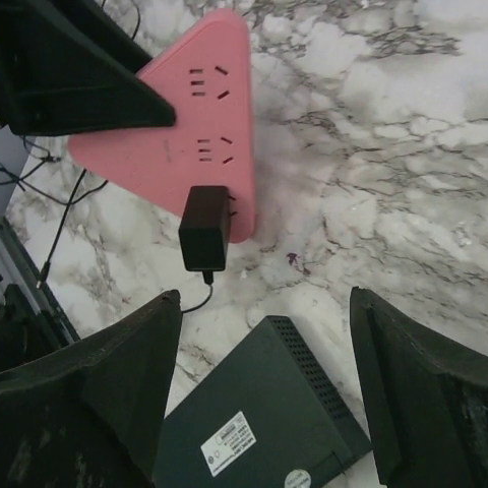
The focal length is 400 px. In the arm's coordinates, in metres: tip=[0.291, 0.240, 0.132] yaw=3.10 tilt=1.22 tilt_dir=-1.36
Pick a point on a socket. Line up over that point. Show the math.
Socket: at (201, 75)
Where the gripper would land: (383, 321)
Offset right in the image: about -0.055 m
Offset up in the image: about 0.132 m
Image right, in the arm's axes = (cos(yaw), sin(yaw)) = (cos(3.10), sin(3.10)) = (-0.999, 0.042)
Image up, in the arm's axes = (-sin(yaw), cos(yaw)) = (-0.042, -0.999)
Move = offset right * image right + offset up * image up = -0.055 * (-0.999, 0.042) + 0.132 * (-0.042, -0.999) = (0.049, -0.134) m
Target = tip + move = (0.291, 0.240) + (0.049, -0.134) = (0.340, 0.106) m
Length of the move = sqrt(0.049^2 + (-0.134)^2) = 0.143 m
Lined up before moving (within 0.02 m)? 0.143 >= 0.02, so no
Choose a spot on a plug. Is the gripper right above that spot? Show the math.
Plug: at (203, 231)
Where the gripper would land: (383, 321)
Offset right in the image: about -0.072 m
Offset up in the image: about 0.050 m
Image right, in the arm's axes = (cos(yaw), sin(yaw)) = (cos(3.10), sin(3.10)) = (-0.999, 0.042)
Image up, in the arm's axes = (-sin(yaw), cos(yaw)) = (-0.042, -0.999)
Move = offset right * image right + offset up * image up = -0.072 * (-0.999, 0.042) + 0.050 * (-0.042, -0.999) = (0.070, -0.053) m
Target = tip + move = (0.291, 0.240) + (0.070, -0.053) = (0.361, 0.187) m
Length of the move = sqrt(0.070^2 + (-0.053)^2) = 0.088 m
Lined up (within 0.02 m)? 0.088 >= 0.02, so no
